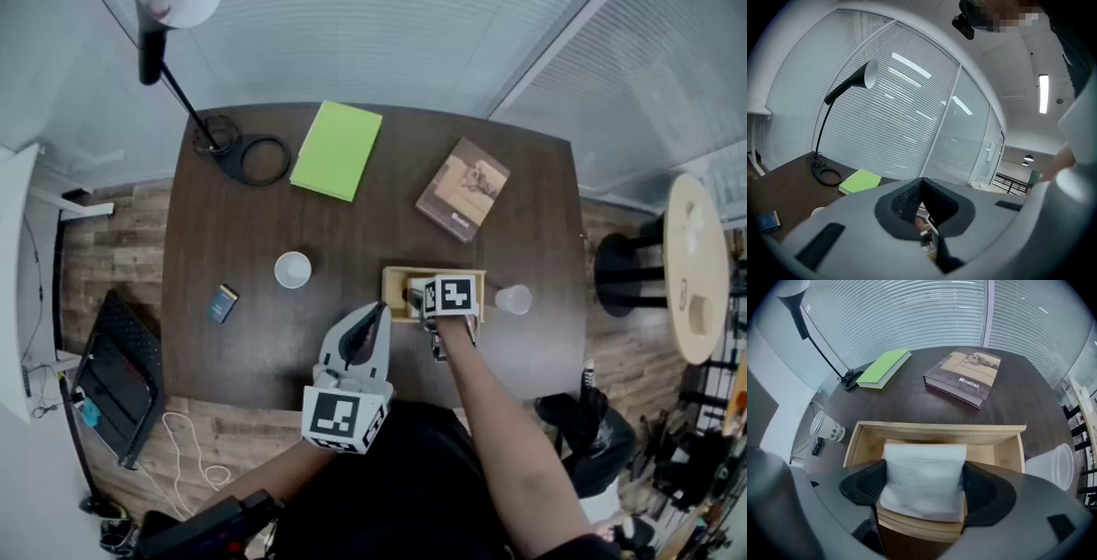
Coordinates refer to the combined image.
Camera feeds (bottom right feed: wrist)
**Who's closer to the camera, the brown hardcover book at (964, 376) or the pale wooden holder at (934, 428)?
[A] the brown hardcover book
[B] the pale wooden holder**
B

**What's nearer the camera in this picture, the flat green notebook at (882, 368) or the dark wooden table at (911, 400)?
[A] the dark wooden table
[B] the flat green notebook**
A

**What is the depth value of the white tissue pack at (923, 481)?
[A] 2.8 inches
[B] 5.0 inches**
A

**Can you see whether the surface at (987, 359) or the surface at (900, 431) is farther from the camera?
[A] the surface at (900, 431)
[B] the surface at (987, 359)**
B

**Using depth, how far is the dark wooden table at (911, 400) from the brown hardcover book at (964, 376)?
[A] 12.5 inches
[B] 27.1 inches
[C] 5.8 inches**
C

